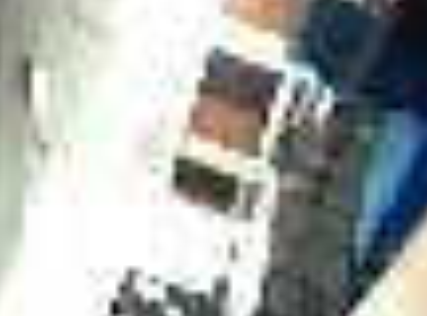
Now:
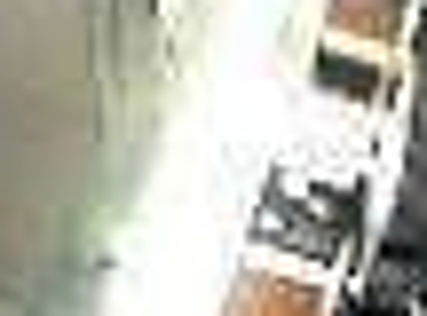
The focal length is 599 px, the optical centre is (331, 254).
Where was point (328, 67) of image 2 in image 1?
[188, 174]
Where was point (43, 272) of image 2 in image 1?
out of view
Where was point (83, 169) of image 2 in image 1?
out of view
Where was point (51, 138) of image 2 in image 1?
out of view
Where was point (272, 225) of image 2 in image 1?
out of view
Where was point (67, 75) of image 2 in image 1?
out of view
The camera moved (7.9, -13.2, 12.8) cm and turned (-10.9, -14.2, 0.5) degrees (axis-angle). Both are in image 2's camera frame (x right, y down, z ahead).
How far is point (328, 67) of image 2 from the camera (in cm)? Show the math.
In image 1: (188, 174)
Lens distortion: too large to triangulate
Depth by eye ≈ 604.1 cm
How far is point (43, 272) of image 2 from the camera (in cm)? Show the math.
In image 1: out of view, so can't triangulate
Depth by eye ≈ 404.7 cm
